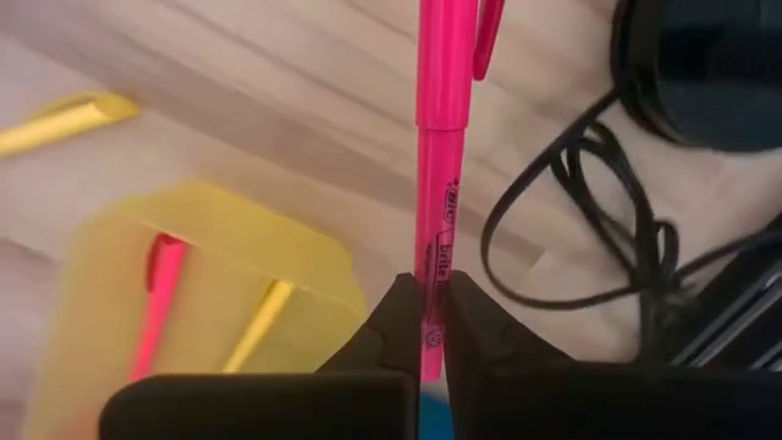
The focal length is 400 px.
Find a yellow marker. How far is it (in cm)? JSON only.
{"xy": [91, 110], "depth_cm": 18.5}
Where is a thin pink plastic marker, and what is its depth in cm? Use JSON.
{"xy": [455, 59], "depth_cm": 7.9}
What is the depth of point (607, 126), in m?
0.211
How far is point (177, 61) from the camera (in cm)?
18.8
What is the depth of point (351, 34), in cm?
18.8
